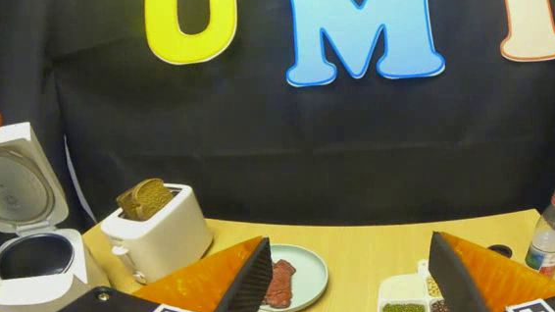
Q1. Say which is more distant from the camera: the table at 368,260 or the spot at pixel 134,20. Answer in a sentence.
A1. The spot at pixel 134,20 is further.

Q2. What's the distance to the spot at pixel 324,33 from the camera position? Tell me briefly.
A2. Looks like 610 millimetres.

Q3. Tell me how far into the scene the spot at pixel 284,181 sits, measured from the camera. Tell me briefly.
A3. Roughly 742 millimetres from the viewpoint.

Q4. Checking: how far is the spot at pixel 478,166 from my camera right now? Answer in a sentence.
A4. It's roughly 593 millimetres from the lens.

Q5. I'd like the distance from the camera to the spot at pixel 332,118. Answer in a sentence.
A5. I'd estimate 661 millimetres.

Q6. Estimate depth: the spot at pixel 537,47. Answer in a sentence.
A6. Its depth is about 459 millimetres.

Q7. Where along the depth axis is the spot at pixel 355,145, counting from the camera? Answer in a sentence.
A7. That's 666 millimetres.

